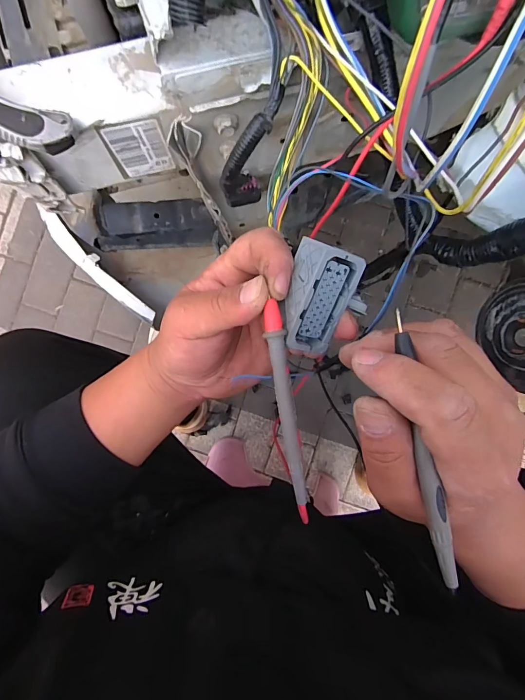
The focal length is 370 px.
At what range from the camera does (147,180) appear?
2.164 feet

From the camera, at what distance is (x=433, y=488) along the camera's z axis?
0.610 feet

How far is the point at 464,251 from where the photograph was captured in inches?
11.66

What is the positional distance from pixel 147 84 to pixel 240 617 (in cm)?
41.0

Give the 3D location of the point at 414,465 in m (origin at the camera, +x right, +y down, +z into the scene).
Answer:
(0.079, 0.060, 0.192)

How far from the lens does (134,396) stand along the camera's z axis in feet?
0.958

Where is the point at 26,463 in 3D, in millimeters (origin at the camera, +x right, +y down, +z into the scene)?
(-187, 89, 292)

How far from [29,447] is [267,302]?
23.1 centimetres

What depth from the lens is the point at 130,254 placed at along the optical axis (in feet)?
2.160

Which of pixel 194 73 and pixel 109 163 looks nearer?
pixel 194 73

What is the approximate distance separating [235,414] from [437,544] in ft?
2.406

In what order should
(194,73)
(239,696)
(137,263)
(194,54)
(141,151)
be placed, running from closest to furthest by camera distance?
(239,696), (194,73), (194,54), (141,151), (137,263)

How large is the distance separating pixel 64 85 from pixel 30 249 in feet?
2.397

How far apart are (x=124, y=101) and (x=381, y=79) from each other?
20.4 centimetres

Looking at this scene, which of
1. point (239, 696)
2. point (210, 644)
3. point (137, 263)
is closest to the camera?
point (239, 696)

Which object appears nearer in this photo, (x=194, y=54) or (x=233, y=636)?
(x=233, y=636)

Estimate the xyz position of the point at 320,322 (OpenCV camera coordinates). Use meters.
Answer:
(0.037, -0.018, 0.235)

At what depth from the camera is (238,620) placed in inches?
9.74

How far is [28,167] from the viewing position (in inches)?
12.70

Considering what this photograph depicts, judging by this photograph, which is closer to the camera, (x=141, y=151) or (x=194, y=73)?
(x=194, y=73)

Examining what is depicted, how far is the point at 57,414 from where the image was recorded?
0.305 m

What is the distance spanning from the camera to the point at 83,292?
2.998 feet

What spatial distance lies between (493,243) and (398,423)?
17.9 centimetres
